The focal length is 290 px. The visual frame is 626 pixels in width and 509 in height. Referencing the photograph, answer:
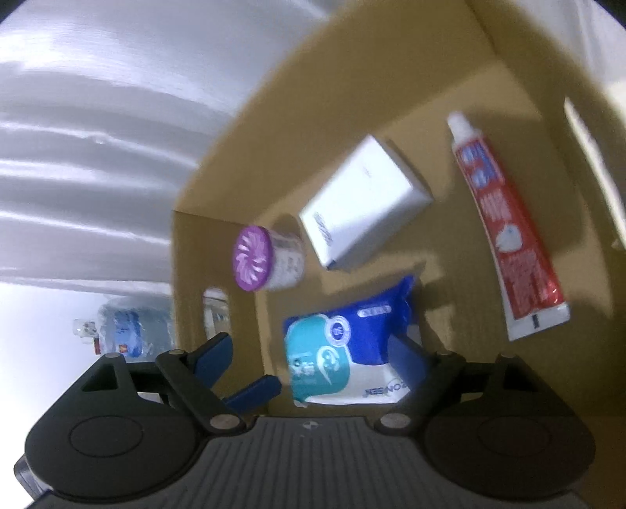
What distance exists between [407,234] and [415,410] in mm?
165

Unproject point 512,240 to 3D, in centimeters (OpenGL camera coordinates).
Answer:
(10.7, 1.8, -13.6)

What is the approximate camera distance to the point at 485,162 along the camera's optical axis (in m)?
0.145

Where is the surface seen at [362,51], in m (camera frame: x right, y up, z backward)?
(0.026, 0.148, -0.149)

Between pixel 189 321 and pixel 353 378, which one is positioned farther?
pixel 189 321

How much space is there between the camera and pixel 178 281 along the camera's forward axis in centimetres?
28.3

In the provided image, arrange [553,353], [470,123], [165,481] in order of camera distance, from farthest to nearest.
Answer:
[470,123], [553,353], [165,481]

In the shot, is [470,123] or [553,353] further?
[470,123]

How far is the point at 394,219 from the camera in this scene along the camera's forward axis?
199 mm

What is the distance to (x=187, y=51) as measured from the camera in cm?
23.6

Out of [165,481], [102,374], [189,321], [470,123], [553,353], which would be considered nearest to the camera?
[165,481]

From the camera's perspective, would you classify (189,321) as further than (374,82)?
Yes

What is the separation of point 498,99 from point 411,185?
0.329 ft

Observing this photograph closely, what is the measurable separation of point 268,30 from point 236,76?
2.98 inches

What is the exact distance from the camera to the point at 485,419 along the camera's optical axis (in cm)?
5.2

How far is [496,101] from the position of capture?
15.1cm

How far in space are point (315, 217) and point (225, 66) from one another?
0.241 metres

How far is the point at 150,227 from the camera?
1.646 feet

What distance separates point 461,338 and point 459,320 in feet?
0.040

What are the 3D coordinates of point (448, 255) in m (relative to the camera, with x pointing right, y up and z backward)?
(0.086, 0.012, -0.185)

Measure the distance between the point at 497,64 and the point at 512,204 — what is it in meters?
0.122

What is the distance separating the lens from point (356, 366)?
171 mm

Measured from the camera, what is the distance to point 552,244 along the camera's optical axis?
0.131 meters
